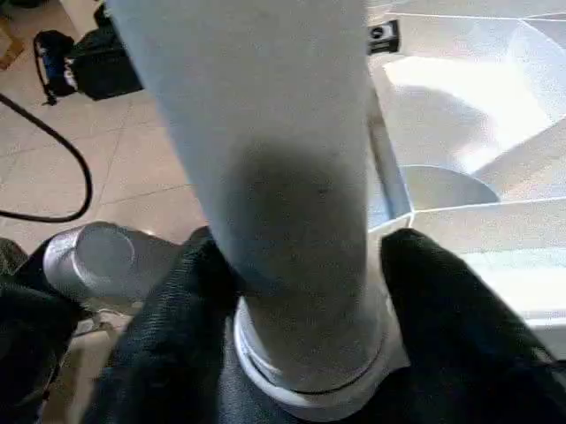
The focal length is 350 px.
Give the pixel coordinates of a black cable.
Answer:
[72, 150]

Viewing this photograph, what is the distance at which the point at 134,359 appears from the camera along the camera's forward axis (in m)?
0.065

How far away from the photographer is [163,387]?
0.206 ft

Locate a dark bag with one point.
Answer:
(96, 63)

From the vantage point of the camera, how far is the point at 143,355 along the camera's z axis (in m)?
0.066

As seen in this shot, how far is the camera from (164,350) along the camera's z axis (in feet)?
0.220

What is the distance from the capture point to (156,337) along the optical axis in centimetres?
6.8

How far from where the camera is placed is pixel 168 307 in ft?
0.245

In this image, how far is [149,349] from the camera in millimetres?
67

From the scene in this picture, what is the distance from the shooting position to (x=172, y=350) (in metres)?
0.068
